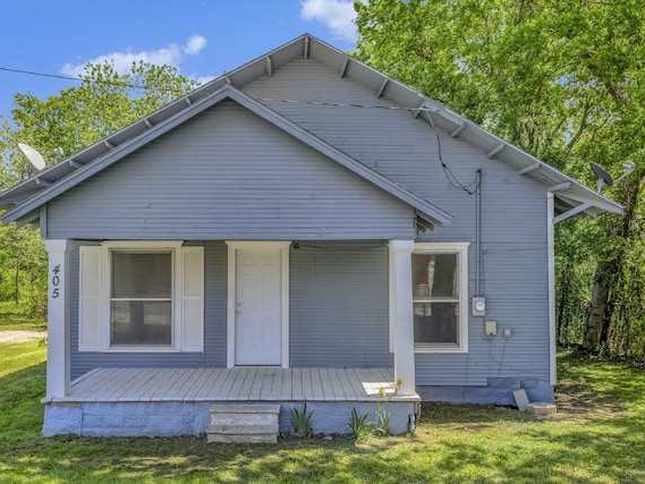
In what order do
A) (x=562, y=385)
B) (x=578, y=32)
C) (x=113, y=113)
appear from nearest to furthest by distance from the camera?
(x=562, y=385) < (x=578, y=32) < (x=113, y=113)

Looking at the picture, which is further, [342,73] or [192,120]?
[342,73]

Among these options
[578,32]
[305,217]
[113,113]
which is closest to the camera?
[305,217]

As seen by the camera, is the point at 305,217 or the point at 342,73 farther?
the point at 342,73

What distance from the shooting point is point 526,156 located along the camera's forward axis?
23.0 feet

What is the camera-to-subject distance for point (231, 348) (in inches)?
290

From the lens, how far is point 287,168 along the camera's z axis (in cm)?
587

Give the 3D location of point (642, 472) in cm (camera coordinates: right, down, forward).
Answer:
(331, 238, 487)

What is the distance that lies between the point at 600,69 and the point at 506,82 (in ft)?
6.49

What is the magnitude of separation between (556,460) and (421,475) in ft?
5.26

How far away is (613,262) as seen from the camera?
430 inches

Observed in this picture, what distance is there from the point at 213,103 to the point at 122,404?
3968 millimetres

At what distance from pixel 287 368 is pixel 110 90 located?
70.8ft

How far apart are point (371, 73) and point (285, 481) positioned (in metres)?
5.90

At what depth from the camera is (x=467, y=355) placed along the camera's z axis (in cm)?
740

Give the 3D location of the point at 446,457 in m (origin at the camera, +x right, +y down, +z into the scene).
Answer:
(1.37, 2.40, 5.17)

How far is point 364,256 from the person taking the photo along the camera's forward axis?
7.50 m

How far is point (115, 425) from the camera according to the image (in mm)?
5704

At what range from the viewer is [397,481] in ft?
14.9

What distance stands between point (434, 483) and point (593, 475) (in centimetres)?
166

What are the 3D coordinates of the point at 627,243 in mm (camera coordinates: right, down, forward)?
(6590, 24, 10166)

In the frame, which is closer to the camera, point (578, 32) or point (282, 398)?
point (282, 398)

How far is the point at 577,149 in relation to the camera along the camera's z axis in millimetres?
11204
